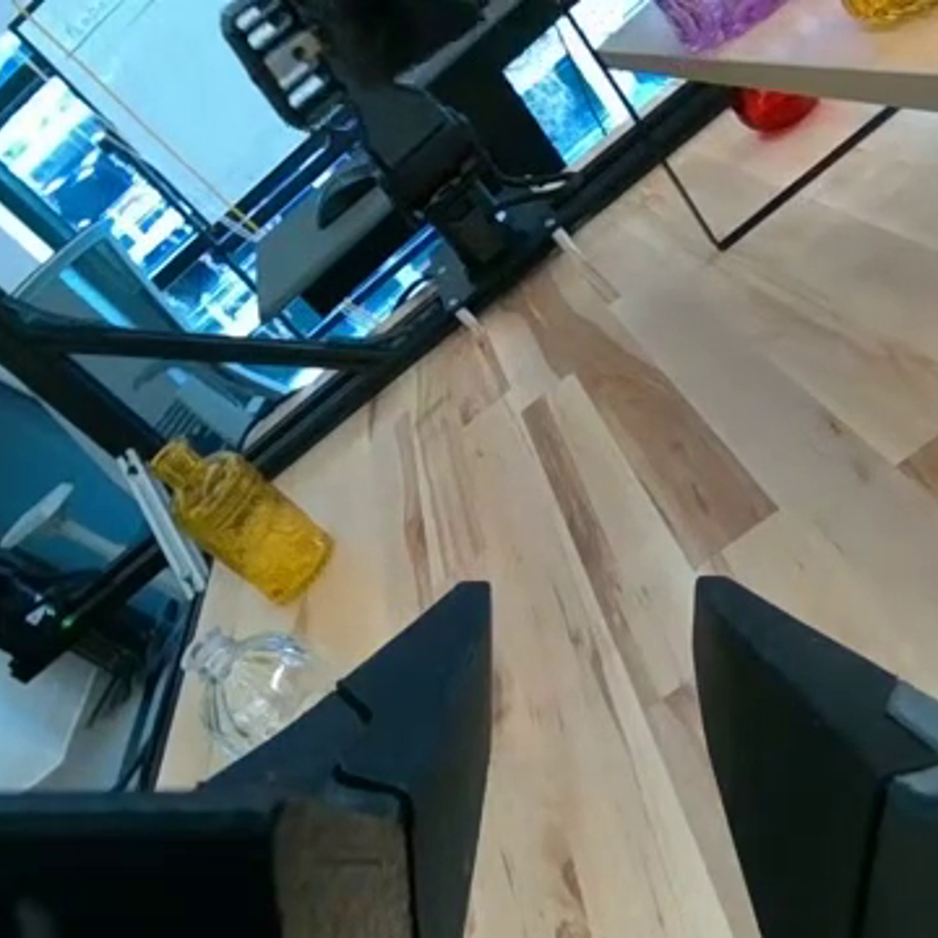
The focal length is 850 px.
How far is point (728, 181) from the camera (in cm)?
61.0
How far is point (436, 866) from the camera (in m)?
0.07
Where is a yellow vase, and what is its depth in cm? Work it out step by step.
Position in the image: (241, 517)
Endpoints: (162, 448), (310, 580)
Span in pixels = √((310 − 162)² + (580 − 448)²) = 198 px
True span ≈ 13.3 cm
Distance from the camera = focal length × true span ÷ span in pixels = 850 × 13.3 ÷ 198 = 57.1 cm
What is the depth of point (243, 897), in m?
0.04
